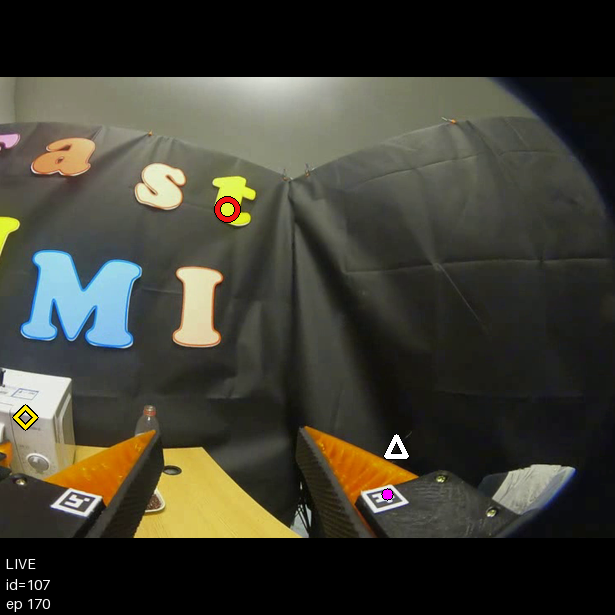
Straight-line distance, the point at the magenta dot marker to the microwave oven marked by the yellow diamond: four hundred ninety-two millimetres.
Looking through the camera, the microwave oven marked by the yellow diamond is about two hundred two millimetres away.
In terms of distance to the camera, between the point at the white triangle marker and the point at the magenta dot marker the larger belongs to the point at the white triangle marker.
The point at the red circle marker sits nine hundred seventy-two millimetres from the camera.
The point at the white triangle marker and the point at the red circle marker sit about one thousand one hundred thirty-nine millimetres from each other.
